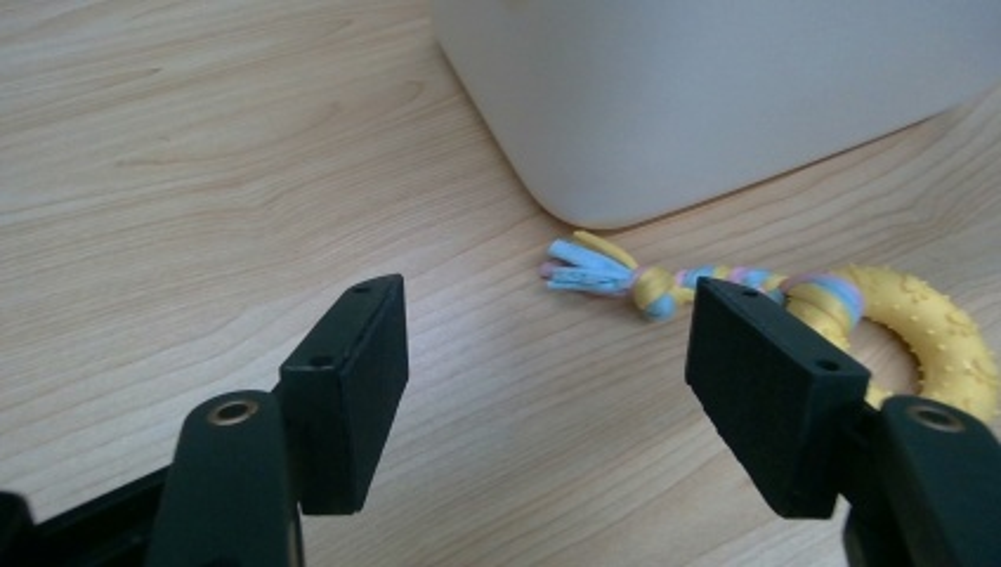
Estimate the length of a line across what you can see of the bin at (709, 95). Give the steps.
Real span: about 21.4 cm
Edges: (480, 114), (936, 114)
Span in the image = 936 - 480 = 456 px
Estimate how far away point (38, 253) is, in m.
0.198
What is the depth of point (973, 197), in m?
0.234
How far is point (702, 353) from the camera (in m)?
0.097
